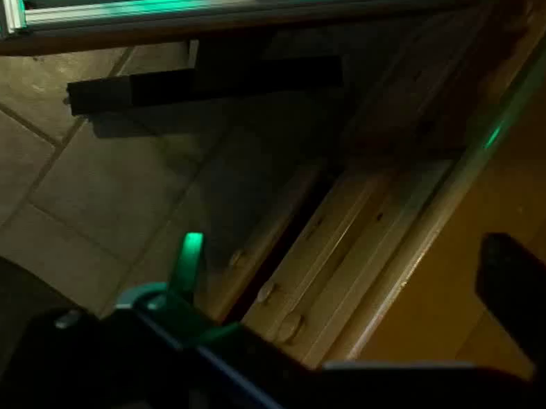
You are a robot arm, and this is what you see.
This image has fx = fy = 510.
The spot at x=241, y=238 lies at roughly one hundred thirty-three centimetres from the camera.
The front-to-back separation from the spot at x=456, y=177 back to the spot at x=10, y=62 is seventy-one centimetres.
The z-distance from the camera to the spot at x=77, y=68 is one hundred twenty-two centimetres.
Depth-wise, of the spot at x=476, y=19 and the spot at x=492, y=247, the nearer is the spot at x=492, y=247.
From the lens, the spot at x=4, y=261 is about one hundred twenty-three centimetres away.
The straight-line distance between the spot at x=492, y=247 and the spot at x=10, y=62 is one hundred thirty centimetres.
